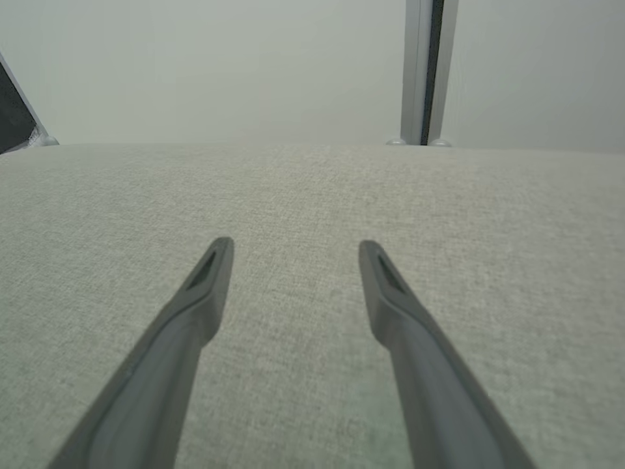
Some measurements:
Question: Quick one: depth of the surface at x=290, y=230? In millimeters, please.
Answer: Its depth is about 185mm.

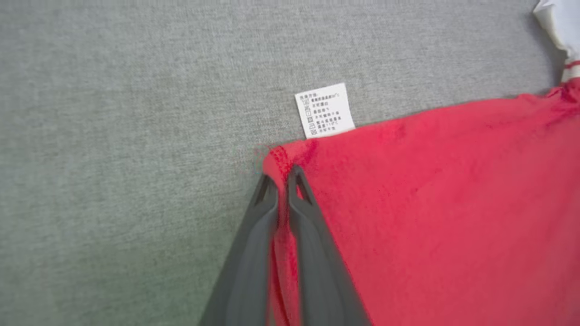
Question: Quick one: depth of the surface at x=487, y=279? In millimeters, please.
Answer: Its depth is about 117mm.

